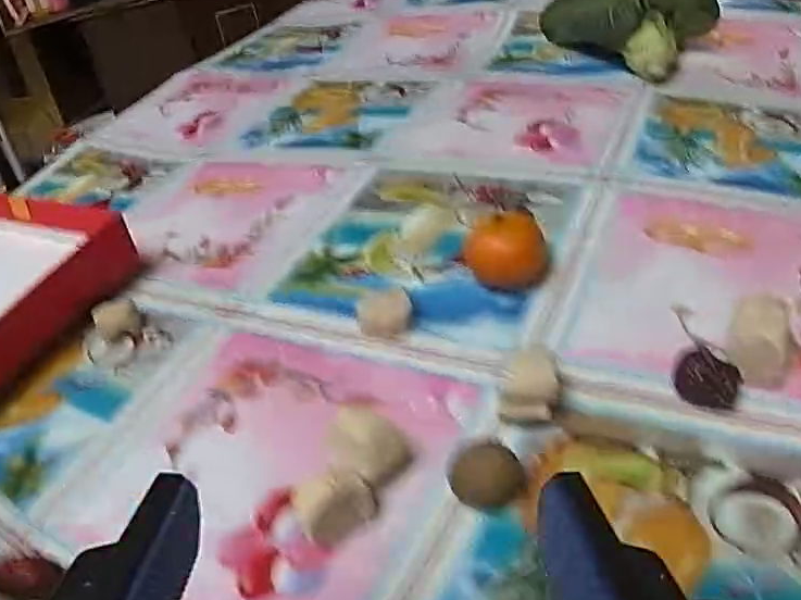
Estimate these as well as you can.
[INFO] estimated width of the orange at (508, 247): 0.04 meters
